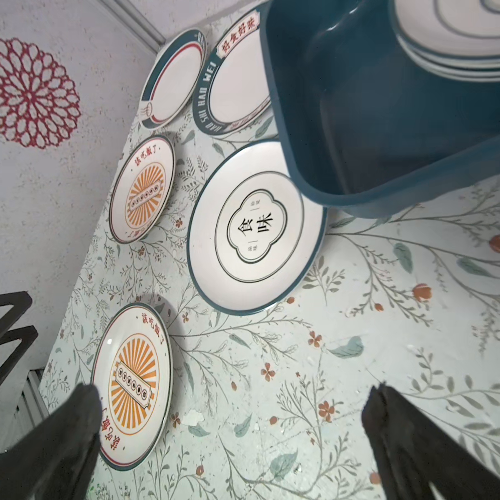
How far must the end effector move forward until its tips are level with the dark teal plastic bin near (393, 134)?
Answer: 18.6 centimetres more.
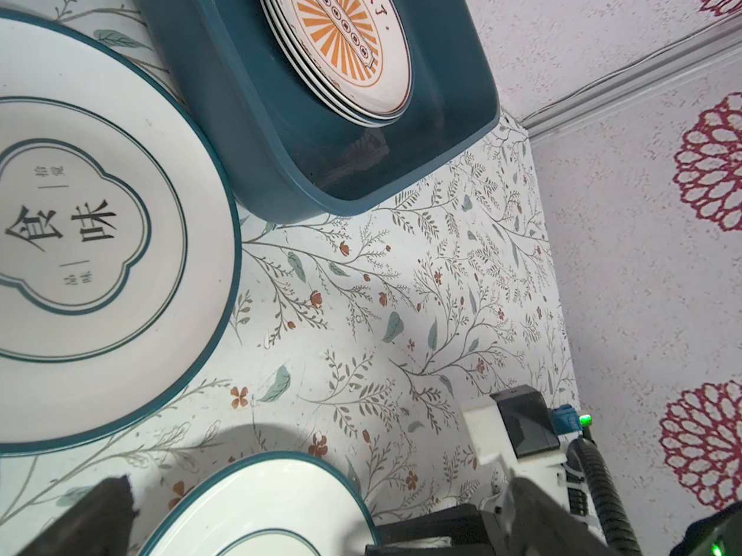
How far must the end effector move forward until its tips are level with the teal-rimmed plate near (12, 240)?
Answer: 10.1 centimetres more.
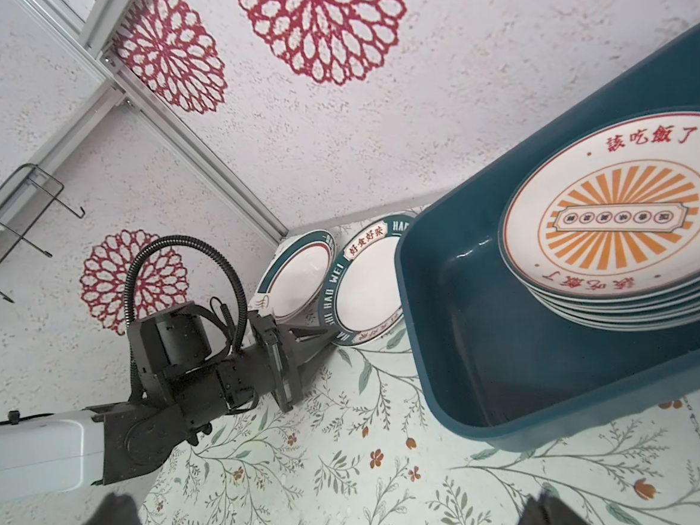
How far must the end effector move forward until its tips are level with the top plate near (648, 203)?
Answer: 23.5 centimetres more.
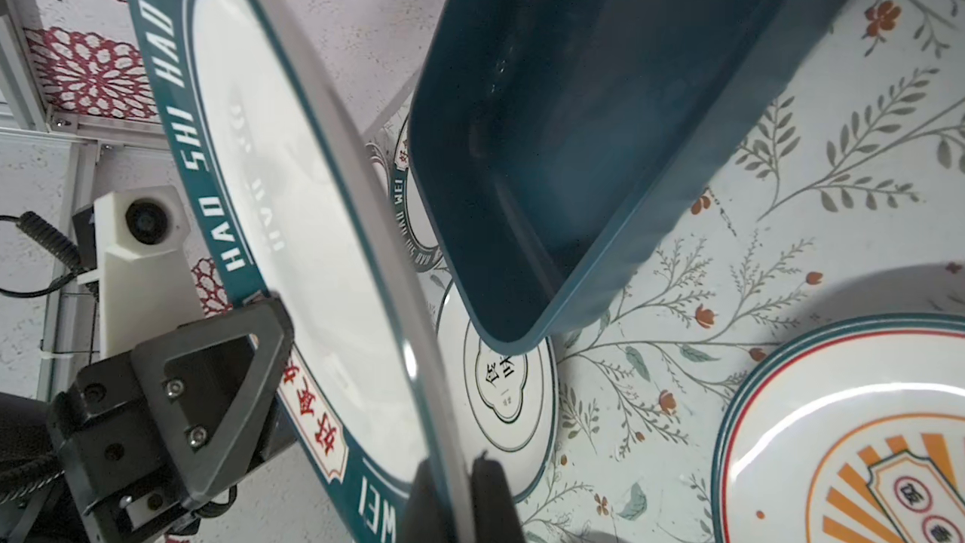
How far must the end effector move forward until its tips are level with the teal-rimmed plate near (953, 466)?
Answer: 5.9 centimetres more.
